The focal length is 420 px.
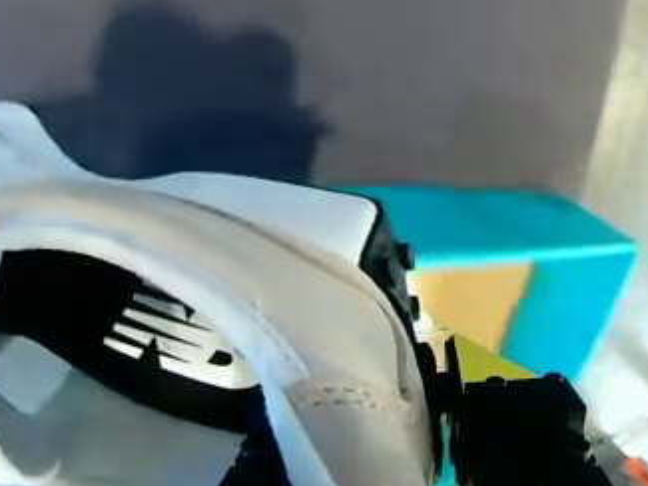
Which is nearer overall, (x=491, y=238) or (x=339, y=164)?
(x=491, y=238)

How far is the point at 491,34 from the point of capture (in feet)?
1.092

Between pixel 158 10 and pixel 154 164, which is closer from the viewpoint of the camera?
pixel 158 10

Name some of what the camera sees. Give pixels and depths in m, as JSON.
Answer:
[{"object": "teal box wall", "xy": [575, 287], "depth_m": 0.398}]

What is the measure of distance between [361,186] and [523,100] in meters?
0.187

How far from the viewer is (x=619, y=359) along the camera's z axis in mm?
2162

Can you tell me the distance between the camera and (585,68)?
360 millimetres

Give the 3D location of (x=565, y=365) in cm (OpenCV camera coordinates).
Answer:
(26.6, 15.1, 41.1)

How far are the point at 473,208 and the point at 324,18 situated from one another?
0.214 m

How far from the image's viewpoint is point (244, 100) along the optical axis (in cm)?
33.8

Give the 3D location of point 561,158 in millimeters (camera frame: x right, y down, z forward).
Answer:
(265, -92, 411)

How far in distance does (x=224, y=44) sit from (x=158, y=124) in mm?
88

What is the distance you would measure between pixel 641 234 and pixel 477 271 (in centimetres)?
178.1

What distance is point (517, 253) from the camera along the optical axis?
0.285 meters

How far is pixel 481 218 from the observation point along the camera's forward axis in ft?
1.129

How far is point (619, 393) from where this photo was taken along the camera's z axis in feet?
7.970

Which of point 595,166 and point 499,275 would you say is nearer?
point 499,275

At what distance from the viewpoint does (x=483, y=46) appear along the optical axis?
0.338 metres
